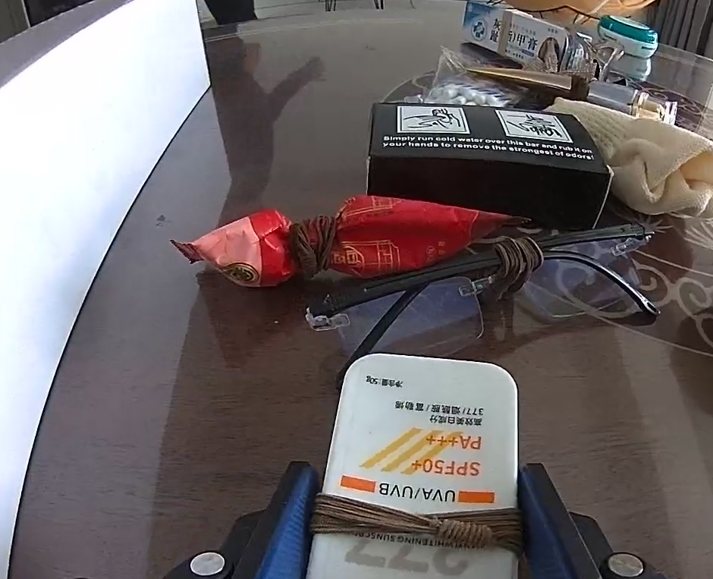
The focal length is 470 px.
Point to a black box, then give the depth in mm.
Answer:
(488, 164), 176 mm

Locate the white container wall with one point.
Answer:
(7, 194)

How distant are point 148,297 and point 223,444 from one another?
0.080 meters

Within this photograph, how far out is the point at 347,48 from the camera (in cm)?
38.7

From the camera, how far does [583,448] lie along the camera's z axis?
0.125m

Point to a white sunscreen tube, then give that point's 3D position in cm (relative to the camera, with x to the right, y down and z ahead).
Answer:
(416, 490), at (1.4, 4.7, 10.1)

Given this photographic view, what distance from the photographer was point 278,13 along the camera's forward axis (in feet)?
7.984

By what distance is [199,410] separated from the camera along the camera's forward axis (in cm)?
14.4

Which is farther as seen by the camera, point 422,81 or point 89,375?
point 422,81

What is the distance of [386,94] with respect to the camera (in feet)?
0.996

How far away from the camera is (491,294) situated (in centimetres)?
16.3

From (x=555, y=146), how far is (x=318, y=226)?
107mm

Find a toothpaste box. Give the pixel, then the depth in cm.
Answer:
(522, 31), 32.1 cm

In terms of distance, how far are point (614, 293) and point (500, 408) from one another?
90 mm

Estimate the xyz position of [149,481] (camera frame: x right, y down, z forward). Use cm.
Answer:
(-6.7, 5.7, 12.8)

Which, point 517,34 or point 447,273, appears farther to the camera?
point 517,34

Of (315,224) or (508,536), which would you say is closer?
(508,536)

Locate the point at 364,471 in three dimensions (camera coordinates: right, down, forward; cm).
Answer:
(0.1, 4.4, 10.6)

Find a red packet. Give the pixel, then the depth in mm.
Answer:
[340,243], 166 mm

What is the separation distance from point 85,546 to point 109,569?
0.041 ft

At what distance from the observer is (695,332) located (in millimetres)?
151

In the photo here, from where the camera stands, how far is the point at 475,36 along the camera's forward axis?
38.0cm
